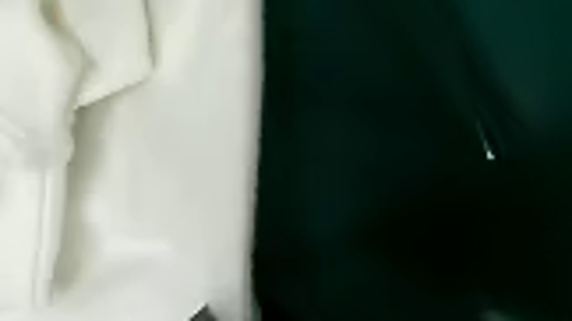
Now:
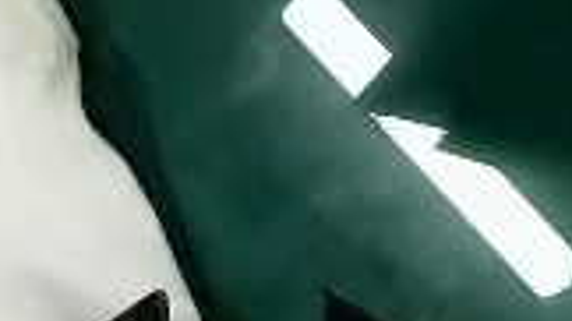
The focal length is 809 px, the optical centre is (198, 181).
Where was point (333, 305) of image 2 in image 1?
on the gripper
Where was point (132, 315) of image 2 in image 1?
on the gripper
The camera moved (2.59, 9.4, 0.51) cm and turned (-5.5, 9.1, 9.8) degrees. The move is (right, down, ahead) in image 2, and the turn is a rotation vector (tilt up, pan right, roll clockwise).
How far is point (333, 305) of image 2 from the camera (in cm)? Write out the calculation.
Same point in image 1: it moves with the camera, so can't triangulate
Estimated depth ≈ 18.4 cm
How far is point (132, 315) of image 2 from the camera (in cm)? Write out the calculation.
Same point in image 1: it moves with the camera, so can't triangulate
Estimated depth ≈ 18.0 cm
